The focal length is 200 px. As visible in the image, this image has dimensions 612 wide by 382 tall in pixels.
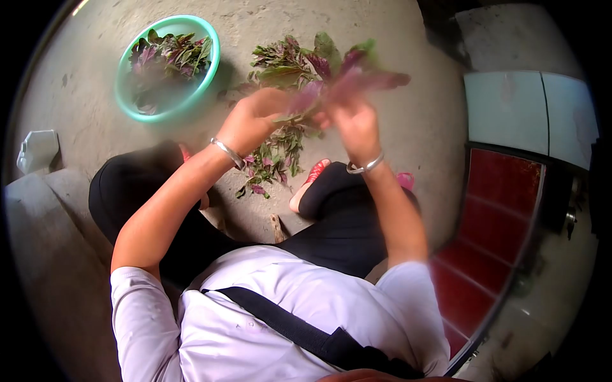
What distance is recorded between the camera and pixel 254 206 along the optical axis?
27.06 inches

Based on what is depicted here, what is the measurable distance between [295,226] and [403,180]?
568 mm

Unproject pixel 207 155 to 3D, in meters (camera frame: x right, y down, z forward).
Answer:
(-0.108, -0.037, 0.196)

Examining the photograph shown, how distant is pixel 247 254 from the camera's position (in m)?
0.317

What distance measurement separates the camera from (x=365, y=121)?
0.759 ft

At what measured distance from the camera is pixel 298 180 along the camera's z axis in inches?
28.30

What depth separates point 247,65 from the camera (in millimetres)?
543

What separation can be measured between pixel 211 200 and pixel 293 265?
0.481 meters

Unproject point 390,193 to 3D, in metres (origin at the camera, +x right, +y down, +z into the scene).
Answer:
(0.127, 0.006, 0.272)

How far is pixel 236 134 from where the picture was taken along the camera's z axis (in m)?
0.206

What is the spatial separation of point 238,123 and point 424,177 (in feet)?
3.661

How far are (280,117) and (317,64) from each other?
0.272ft

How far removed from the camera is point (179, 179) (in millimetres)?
183

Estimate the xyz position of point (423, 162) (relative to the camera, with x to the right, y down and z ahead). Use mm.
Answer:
(688, -151, 974)

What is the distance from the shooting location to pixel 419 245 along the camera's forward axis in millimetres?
293

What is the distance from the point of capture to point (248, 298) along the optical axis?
0.188 metres

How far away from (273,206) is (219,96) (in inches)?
17.06
